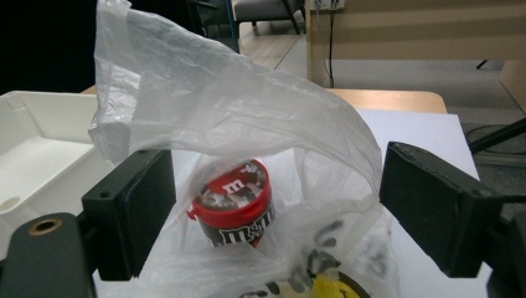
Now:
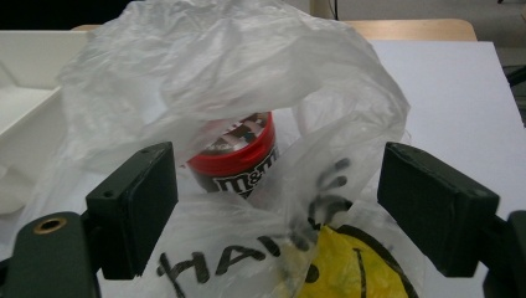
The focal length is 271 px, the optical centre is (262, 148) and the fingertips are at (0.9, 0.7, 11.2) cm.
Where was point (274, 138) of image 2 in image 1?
[271, 198]
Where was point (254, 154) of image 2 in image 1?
[254, 211]
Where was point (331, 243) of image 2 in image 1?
[323, 286]
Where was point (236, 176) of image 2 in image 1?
[238, 229]
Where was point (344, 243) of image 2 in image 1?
[332, 286]
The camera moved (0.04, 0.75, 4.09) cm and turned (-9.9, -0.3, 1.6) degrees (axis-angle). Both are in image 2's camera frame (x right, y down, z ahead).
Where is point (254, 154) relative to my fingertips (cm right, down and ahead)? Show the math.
Same point in image 1: (254, 211)
Lens distortion: small
Corrected for the turn = (254, 211) rotated by (9.9, 0.3, -1.6) degrees = (257, 163)
Shift in y = 163 - 154 = 9 px, too small to triangulate
Depth ~ 15.9 cm
Right of the camera = (x - centre x) * depth / focal length = (254 - 262) * 15.9 / 271 = -0.5 cm
Down from the camera = (y - centre y) * depth / focal length = (154 - 148) * 15.9 / 271 = 0.4 cm
Offset = (right, down, depth) - fingertips = (-0.5, 0.4, 15.9) - (0.9, 0.7, 11.2) = (-1.4, -0.3, 4.7) cm
Between the fingers? no
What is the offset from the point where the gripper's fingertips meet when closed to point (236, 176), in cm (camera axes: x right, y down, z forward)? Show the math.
Same point in image 1: (238, 229)
Lens distortion: small
Corrected for the turn = (238, 229) rotated by (9.9, 0.3, -1.6) degrees = (242, 181)
Shift in x = 242 - 236 = 6 px, too small to triangulate
Depth ~ 16.4 cm
Right of the camera = (x - centre x) * depth / focal length = (236 - 262) * 16.4 / 271 = -1.6 cm
Down from the camera = (y - centre y) * depth / focal length = (176 - 148) * 16.4 / 271 = 1.7 cm
Offset = (right, down, depth) - fingertips = (-1.6, 1.7, 16.4) - (0.9, 0.7, 11.2) = (-2.5, 1.0, 5.2) cm
Between the fingers? no
